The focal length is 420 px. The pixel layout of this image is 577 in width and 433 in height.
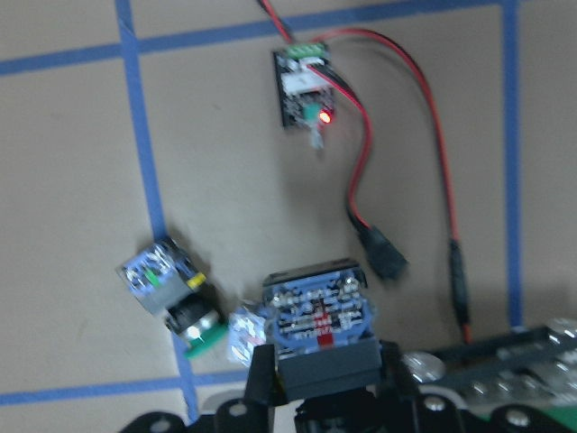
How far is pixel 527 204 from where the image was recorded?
27.8cm

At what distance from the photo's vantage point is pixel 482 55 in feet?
0.866

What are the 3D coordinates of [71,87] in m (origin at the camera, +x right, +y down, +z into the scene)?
(-0.144, -0.086, 0.274)

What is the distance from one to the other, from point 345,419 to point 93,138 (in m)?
0.239

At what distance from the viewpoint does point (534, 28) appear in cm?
26.1

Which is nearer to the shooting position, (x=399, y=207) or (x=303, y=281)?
(x=303, y=281)

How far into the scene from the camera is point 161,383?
0.307 m

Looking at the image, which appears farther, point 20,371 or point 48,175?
point 20,371

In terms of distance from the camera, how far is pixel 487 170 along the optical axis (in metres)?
0.275

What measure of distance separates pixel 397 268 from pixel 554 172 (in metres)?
0.122

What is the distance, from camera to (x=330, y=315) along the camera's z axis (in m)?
0.133

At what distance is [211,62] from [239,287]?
5.95 inches

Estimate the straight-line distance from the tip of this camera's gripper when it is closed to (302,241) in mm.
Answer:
133

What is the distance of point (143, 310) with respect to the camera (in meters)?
0.298

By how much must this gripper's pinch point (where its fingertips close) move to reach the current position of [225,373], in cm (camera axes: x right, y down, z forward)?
(-6.0, 5.6, 14.5)

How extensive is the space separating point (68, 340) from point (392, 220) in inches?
9.72

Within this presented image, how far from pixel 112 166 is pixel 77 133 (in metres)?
0.031

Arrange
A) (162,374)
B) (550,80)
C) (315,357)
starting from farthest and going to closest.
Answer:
(162,374) → (550,80) → (315,357)

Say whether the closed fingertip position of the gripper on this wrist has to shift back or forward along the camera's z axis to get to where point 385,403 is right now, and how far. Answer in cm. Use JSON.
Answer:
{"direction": "back", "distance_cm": 1.9}

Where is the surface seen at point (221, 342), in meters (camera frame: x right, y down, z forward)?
(-0.050, 0.089, 0.301)

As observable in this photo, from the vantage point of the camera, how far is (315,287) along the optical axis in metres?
0.135

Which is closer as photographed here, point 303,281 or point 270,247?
point 303,281

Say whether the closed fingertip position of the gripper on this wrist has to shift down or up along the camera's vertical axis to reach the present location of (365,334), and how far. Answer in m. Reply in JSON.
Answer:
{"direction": "up", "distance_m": 0.020}

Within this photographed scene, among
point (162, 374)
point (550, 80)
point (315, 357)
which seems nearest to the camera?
point (315, 357)

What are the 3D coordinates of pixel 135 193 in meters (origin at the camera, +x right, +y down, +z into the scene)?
(-0.105, -0.017, 0.284)

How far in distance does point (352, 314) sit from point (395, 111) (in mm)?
177

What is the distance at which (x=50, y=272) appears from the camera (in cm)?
29.5
